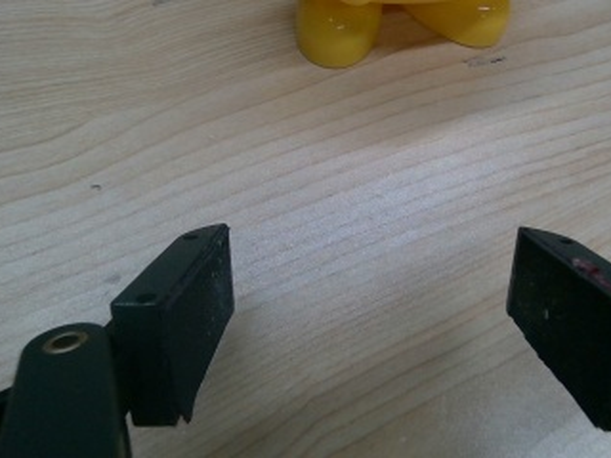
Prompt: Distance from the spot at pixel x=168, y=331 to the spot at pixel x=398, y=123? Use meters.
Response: 0.109 meters

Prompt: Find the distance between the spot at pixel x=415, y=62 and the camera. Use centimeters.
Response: 15.9 centimeters

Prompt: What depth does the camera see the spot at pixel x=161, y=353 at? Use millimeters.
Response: 67 millimeters

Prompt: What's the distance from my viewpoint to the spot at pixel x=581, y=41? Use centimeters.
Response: 17.1 centimeters

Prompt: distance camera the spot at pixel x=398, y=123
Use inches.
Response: 5.7 inches

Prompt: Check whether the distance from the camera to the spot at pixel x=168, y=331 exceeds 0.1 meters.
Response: no

